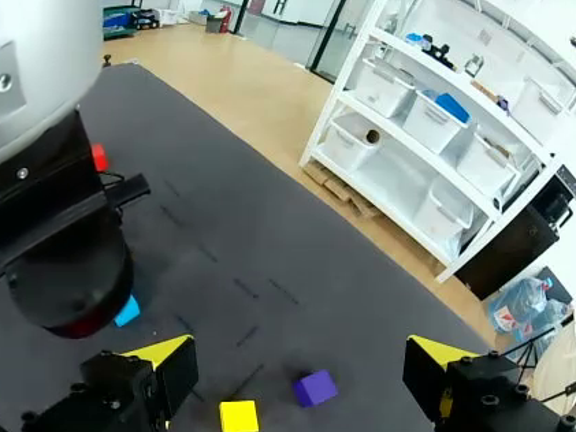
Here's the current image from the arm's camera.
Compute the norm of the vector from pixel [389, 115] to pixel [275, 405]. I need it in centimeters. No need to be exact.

My estimate is 139 centimeters.

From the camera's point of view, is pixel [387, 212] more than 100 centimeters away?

yes

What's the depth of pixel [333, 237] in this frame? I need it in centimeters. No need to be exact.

I'd estimate 43 centimeters.

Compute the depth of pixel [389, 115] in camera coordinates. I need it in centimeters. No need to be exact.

Depth: 133 centimeters.

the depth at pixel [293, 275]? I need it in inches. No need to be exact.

Close to 14 inches.

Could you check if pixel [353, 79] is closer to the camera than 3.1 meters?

yes

